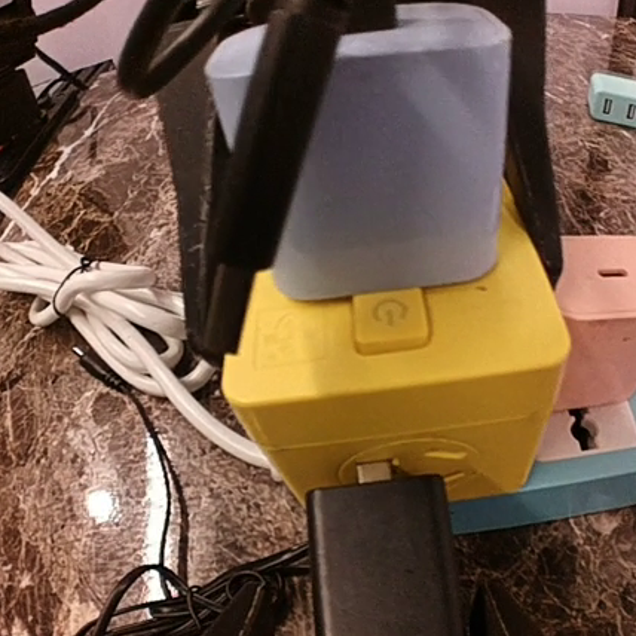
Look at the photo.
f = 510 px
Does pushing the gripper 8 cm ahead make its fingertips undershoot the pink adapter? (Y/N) N
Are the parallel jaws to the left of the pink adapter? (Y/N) Y
